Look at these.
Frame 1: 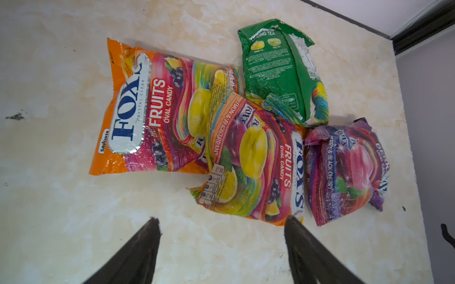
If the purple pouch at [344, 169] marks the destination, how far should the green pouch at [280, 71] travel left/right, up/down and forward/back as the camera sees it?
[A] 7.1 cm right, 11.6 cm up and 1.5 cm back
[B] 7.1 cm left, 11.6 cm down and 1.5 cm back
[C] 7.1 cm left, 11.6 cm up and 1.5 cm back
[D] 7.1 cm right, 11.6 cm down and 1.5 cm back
D
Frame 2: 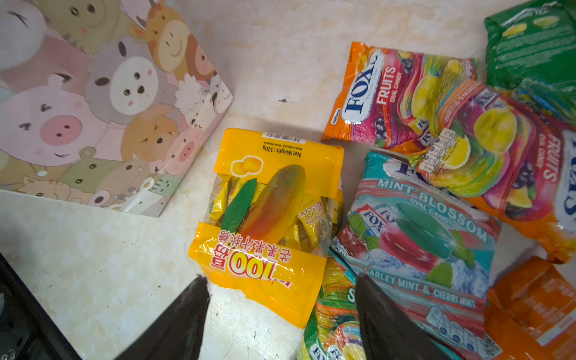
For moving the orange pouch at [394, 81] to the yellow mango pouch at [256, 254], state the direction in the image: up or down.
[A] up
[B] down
B
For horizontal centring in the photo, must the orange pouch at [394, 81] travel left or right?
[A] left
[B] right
A
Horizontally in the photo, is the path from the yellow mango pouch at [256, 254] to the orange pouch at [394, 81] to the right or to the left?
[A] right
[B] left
A
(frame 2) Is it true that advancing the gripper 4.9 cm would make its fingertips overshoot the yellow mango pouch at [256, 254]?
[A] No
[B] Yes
A
